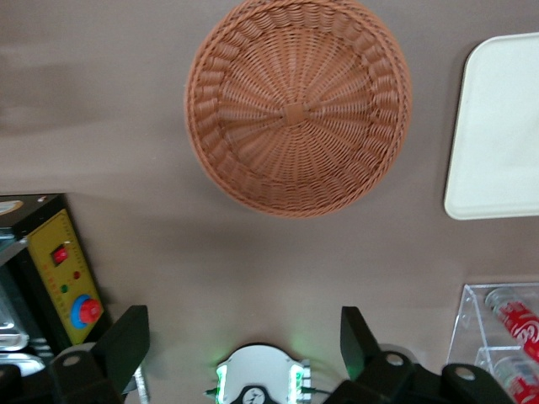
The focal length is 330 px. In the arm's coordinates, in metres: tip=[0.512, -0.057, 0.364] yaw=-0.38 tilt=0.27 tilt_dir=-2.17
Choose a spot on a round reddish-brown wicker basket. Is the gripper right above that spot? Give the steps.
Round reddish-brown wicker basket: pixel (298, 93)
Spot straight below the gripper: (275, 143)
Offset right in the picture ≈ 0.032 m
Offset up in the picture ≈ 0.071 m
Picture right, in the arm's axes = (cos(yaw), sin(yaw)) = (cos(-0.38), sin(-0.38)) = (0.929, -0.371)
Picture up, in the arm's axes = (-sin(yaw), cos(yaw)) = (0.371, 0.929)
Move = offset right × picture right + offset up × picture up = 0.032 × (0.929, -0.371) + 0.071 × (0.371, 0.929) = (0.056, 0.054) m
Target = tip + move = (0.512, -0.057) + (0.056, 0.054) = (0.568, -0.003) m
Length of the move = √(0.056² + 0.054²) = 0.078 m
Lined up (within 0.02 m)? 0.078 ≥ 0.02, so no
